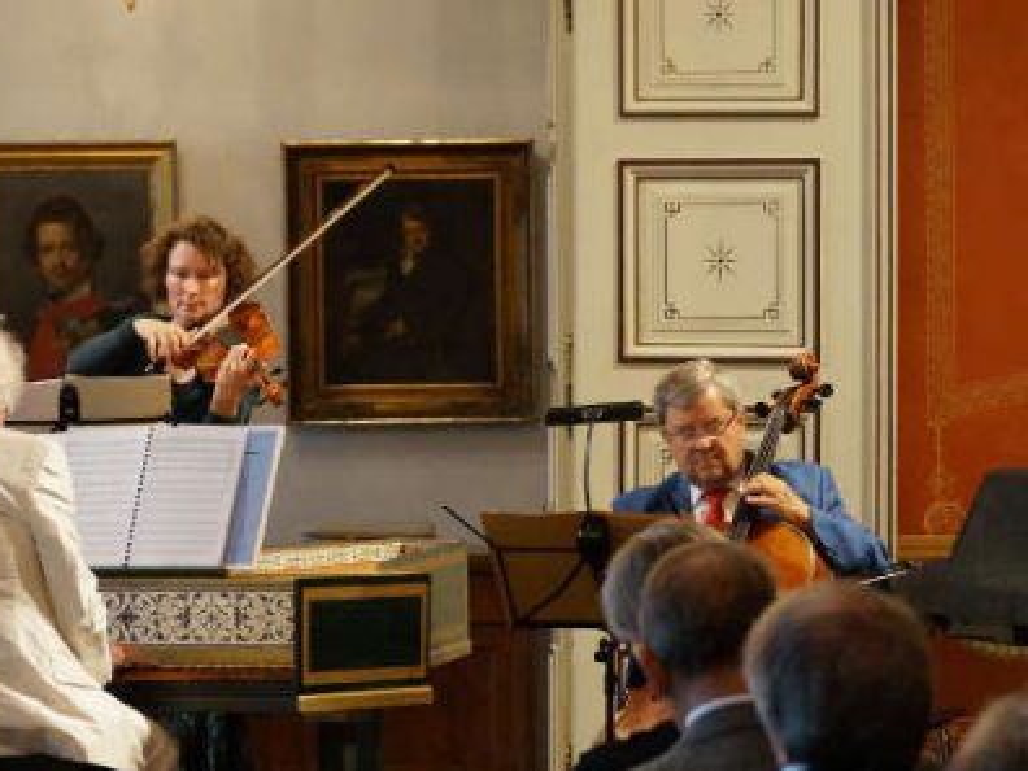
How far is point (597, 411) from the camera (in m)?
9.401
